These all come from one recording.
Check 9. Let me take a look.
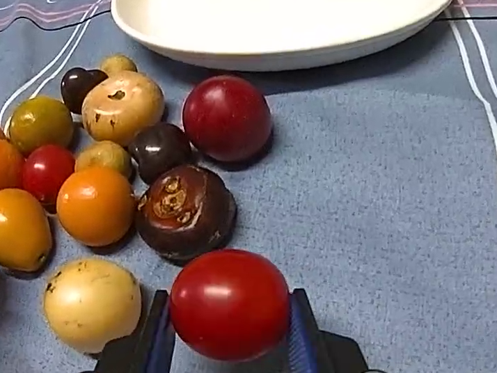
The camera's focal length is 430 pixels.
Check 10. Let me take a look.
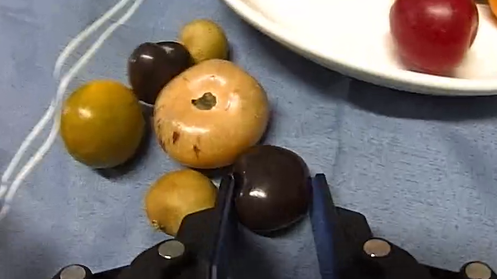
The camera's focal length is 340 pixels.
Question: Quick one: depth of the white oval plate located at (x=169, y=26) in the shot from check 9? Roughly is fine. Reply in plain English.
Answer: The depth is 0.30 metres.

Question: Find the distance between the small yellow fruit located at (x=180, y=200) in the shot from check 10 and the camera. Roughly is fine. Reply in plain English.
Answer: Somewhere near 0.11 metres.

